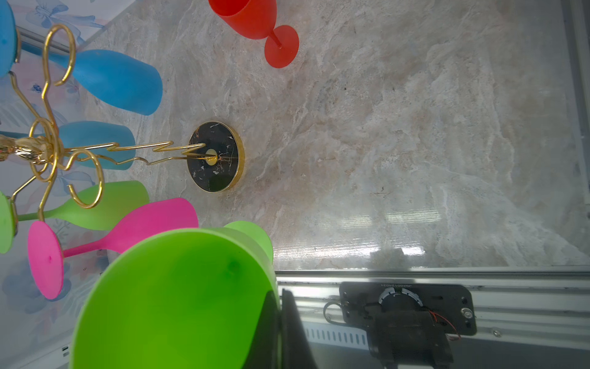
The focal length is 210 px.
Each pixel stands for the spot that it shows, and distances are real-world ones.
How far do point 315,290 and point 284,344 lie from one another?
15.55 inches

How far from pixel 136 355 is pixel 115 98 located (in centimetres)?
35.4

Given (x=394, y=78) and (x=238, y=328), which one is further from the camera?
(x=394, y=78)

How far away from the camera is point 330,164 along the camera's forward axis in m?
0.398

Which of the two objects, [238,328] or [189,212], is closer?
[238,328]

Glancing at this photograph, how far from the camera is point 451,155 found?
32.6cm

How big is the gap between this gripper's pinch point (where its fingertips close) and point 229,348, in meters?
0.057

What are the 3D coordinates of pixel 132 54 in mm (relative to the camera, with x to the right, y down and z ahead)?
(-424, -346, 587)

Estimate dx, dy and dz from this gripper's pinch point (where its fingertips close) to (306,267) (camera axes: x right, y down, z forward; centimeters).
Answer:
(5.1, 11.1, 33.5)

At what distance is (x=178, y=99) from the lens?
532 millimetres

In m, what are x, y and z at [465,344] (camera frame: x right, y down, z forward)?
(0.295, 0.238, 0.331)

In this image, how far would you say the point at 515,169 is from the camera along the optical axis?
29.9cm

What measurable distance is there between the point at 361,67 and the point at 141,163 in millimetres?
611

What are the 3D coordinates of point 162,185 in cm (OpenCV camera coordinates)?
(-33.1, 0.3, 57.5)

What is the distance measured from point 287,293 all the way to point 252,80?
1.465 ft

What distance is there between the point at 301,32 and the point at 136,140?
52.7 cm

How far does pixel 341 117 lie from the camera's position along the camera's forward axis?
38.5cm

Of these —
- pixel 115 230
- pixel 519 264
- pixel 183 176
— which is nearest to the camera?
pixel 115 230

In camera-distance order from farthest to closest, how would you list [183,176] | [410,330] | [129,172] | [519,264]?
[129,172]
[183,176]
[519,264]
[410,330]

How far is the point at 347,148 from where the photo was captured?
0.384m

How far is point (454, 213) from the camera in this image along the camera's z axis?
0.329m

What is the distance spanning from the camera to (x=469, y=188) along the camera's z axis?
0.320 meters

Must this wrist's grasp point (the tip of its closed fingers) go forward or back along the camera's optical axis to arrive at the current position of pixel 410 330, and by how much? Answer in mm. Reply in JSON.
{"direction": "forward", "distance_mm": 149}

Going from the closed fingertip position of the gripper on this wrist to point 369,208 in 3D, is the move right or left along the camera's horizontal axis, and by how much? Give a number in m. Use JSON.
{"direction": "right", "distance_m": 0.159}

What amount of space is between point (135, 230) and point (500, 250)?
0.531m

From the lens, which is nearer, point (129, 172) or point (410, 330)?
point (410, 330)

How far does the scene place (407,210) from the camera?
0.354 metres
